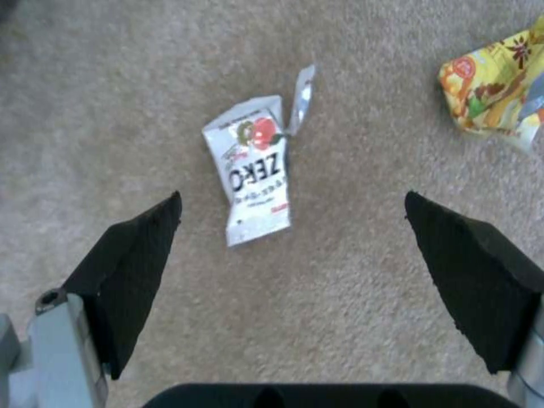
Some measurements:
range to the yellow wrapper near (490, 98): 21.7 cm.
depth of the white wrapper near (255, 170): 21.8 cm.
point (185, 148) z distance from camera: 23.6 cm.
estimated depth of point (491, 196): 22.7 cm.
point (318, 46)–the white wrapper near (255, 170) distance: 10.0 cm.
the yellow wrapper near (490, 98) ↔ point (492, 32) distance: 4.8 cm.
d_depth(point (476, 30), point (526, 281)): 15.9 cm.
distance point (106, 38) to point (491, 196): 34.4 cm.
